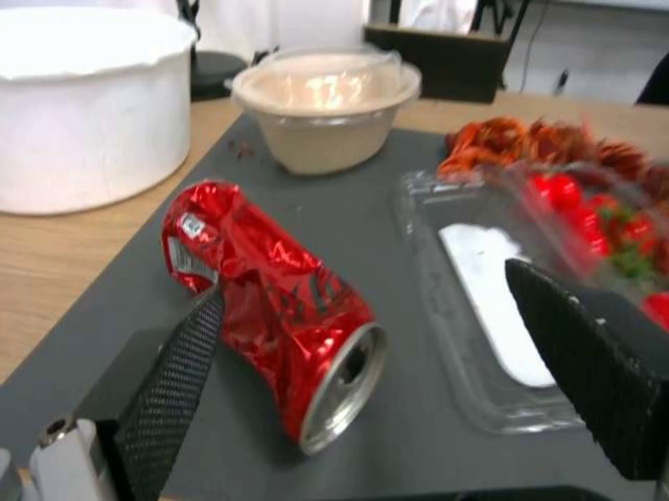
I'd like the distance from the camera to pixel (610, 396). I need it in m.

About 0.072 metres from the camera.

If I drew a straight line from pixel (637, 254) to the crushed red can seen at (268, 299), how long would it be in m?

0.256 metres

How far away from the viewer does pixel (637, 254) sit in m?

It's 0.234 metres away.

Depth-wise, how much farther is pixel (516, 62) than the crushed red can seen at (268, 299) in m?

Pixel (516, 62) is farther by 2.280 metres.

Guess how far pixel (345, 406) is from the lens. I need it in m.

Maybe 0.152 metres.

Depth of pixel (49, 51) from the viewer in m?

Pixel (49, 51) sits about 0.360 metres away.

